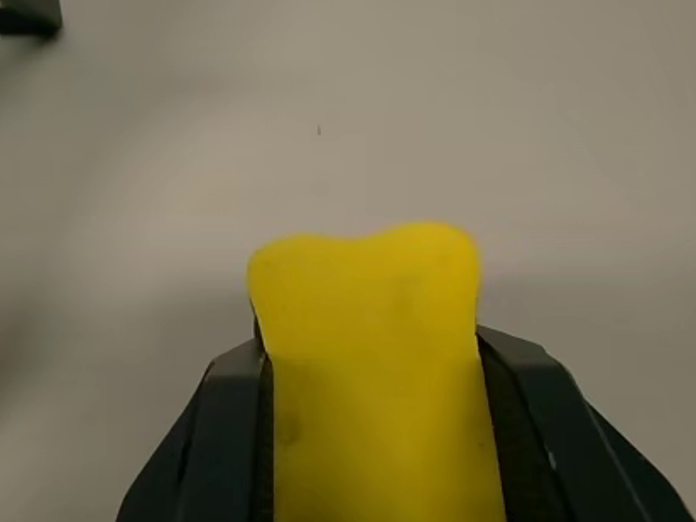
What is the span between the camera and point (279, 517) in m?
0.080

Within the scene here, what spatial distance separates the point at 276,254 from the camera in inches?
3.96

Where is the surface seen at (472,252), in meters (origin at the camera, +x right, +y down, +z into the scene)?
(0.019, -0.001, 0.102)

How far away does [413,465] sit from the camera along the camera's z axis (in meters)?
0.084

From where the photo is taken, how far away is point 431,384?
0.089m

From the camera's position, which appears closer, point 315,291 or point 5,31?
point 315,291

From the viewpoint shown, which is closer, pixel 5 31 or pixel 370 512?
pixel 370 512

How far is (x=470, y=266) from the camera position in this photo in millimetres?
101

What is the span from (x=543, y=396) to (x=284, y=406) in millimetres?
33

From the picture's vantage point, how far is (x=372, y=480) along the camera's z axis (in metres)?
0.083

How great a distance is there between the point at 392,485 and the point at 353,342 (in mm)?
20

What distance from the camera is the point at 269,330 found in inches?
3.70

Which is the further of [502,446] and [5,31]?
[5,31]

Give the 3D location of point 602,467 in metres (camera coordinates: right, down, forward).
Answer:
(0.026, 0.021, 0.068)

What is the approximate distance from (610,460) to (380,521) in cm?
2.8

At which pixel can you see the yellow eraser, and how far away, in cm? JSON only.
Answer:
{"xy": [379, 431], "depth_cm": 8.6}

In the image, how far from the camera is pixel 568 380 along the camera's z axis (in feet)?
0.266
